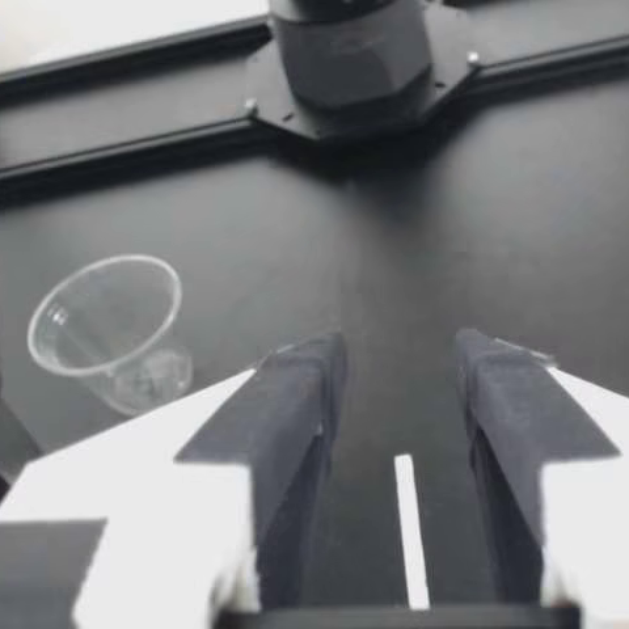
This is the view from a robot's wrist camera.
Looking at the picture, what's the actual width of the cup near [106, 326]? about 82 mm
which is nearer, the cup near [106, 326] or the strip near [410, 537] the strip
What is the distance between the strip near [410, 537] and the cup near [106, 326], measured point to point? about 248 mm
